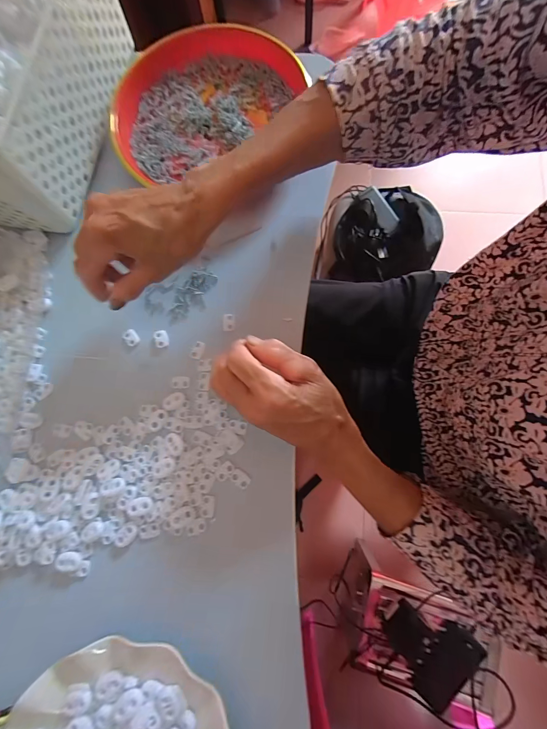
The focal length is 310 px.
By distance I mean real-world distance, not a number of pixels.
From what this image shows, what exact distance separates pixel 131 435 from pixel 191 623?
0.555 ft

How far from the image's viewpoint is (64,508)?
11.44 inches

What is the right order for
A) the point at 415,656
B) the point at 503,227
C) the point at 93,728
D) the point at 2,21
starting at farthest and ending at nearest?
the point at 503,227 > the point at 415,656 > the point at 2,21 > the point at 93,728

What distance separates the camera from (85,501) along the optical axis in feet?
0.948

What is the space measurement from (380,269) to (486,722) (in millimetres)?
986

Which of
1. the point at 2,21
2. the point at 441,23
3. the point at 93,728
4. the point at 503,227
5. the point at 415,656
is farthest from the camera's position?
the point at 503,227

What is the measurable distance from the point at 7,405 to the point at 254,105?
426 millimetres

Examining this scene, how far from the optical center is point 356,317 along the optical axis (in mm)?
455

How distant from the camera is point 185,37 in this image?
352 mm

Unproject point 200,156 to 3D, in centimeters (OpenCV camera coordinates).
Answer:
(-8.3, -23.8, 35.0)

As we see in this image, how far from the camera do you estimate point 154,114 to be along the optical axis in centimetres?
36.4

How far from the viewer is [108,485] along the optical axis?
0.290m

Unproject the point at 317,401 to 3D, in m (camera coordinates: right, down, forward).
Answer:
(0.034, 0.028, 0.239)

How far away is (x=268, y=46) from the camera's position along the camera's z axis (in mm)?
347

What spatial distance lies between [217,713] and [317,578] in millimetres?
783

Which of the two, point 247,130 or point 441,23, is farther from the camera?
point 247,130

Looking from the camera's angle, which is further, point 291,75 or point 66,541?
point 291,75

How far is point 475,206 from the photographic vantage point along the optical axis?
1067 mm

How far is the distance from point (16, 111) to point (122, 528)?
0.372 metres

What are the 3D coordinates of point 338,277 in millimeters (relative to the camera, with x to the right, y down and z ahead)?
(161, -216, 752)

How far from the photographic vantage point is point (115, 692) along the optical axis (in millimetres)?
250

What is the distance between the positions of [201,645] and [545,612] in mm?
257

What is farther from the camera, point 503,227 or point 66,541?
point 503,227
